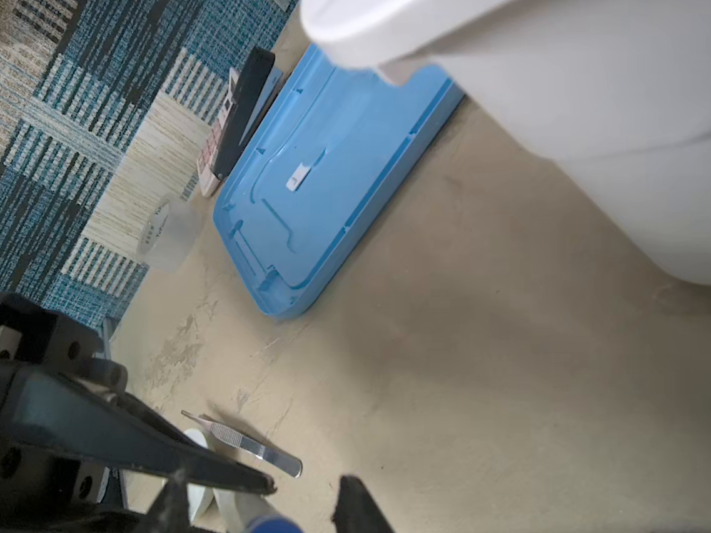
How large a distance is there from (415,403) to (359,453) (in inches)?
1.73

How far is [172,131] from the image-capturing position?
0.64 m

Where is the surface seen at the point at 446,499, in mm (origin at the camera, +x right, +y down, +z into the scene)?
(39, 101, 211)

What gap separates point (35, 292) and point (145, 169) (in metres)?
0.26

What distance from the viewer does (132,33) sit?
561 mm

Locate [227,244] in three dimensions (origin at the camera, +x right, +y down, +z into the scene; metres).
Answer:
(-0.137, -0.022, 0.430)

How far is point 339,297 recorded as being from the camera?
1.016 ft

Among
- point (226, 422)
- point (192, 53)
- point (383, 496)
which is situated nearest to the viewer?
point (383, 496)

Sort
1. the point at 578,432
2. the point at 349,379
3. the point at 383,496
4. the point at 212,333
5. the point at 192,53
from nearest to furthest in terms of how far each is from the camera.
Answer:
the point at 578,432 < the point at 383,496 < the point at 349,379 < the point at 212,333 < the point at 192,53

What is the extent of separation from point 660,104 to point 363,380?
0.20 meters

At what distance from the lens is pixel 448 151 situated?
29.7 cm

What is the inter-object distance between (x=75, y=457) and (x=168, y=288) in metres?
0.46

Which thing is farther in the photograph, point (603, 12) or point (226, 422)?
point (226, 422)

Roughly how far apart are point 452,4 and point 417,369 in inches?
8.03

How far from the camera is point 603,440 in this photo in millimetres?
186

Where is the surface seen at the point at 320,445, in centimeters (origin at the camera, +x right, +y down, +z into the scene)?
(-2.4, 10.5, 26.8)

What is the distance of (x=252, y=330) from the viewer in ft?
1.19

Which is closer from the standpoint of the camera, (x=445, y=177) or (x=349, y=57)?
(x=349, y=57)

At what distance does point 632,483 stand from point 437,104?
9.16 inches

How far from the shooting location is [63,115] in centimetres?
54.3

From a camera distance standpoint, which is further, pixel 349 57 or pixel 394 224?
pixel 394 224

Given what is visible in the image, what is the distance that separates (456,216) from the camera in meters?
0.27

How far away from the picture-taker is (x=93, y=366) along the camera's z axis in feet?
0.50
